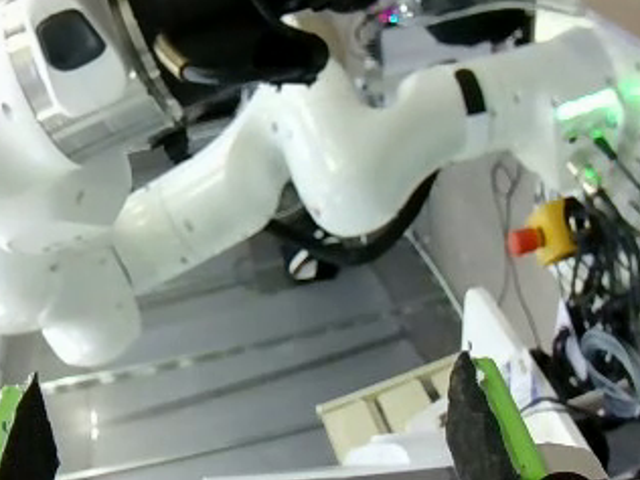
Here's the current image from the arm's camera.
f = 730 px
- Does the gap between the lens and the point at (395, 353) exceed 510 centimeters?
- no
